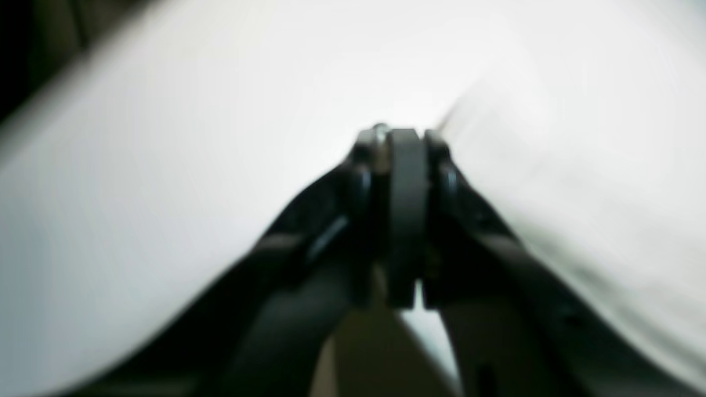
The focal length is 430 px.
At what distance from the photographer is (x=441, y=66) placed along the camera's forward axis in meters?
0.32

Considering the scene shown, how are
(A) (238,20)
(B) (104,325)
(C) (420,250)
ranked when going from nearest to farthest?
(C) (420,250), (B) (104,325), (A) (238,20)

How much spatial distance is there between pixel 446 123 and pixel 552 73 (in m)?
0.11

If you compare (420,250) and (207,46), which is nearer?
(420,250)

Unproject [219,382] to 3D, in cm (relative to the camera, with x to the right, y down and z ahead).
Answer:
(-1.5, 2.2, 5.2)

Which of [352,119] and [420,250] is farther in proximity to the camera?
[352,119]

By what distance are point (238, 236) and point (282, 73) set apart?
0.11 metres

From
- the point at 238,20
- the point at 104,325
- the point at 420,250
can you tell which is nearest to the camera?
the point at 420,250

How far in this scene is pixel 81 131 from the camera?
257mm

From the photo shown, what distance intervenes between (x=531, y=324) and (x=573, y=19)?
38.5 cm

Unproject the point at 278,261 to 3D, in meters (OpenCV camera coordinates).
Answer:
(-0.013, 0.011, 0.075)

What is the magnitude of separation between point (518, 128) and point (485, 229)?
0.839 feet

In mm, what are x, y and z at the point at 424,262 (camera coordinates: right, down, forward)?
(17, 15, 101)

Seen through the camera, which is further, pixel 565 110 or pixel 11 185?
pixel 565 110

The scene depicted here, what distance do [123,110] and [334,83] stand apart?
130 mm

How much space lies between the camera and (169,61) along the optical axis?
0.911 ft

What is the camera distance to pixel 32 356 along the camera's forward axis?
224 millimetres

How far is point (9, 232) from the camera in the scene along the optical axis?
0.779ft

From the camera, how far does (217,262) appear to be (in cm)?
24.9

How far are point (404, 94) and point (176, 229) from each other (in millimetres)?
173

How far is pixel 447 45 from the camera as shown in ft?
1.06

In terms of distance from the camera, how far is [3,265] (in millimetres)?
233

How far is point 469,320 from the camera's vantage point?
0.09 meters
